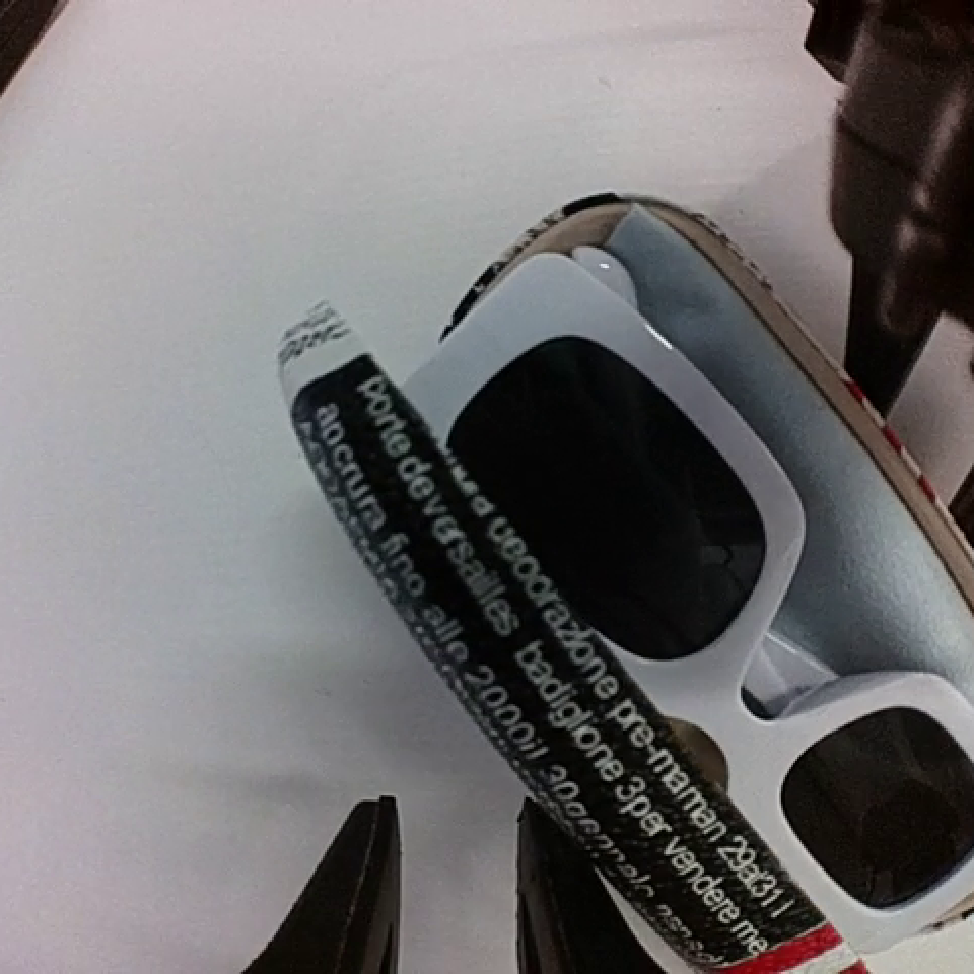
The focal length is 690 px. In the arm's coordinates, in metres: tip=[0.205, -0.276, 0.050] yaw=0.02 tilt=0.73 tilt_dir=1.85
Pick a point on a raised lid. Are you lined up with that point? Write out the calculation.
Raised lid: pixel (437, 609)
Where the gripper would land, going straight down: (508, 778)
Gap right in the picture ≈ 0.008 m (measured in the arm's xy plane; from this camera angle, the point appears left of the landing spot)
Gap up in the picture ≈ 0.032 m
Picture right, in the arm's axes = (cos(yaw), sin(yaw)) = (cos(0.02), sin(0.02)) = (1.000, 0.020)
Picture up, in the arm's axes = (-sin(yaw), cos(yaw)) = (-0.020, 1.000)
Move = gap right · picture right + gap up · picture up = 0.008 · (1.000, 0.020) + 0.032 · (-0.020, 1.000) = (0.007, 0.032) m
New position = tip + move = (0.205, -0.276) + (0.007, 0.032) = (0.212, -0.244) m
Length of the move = √(0.007² + 0.032²) = 0.033 m
Lined up (within 0.02 m)? 0.033 ≥ 0.02, so no
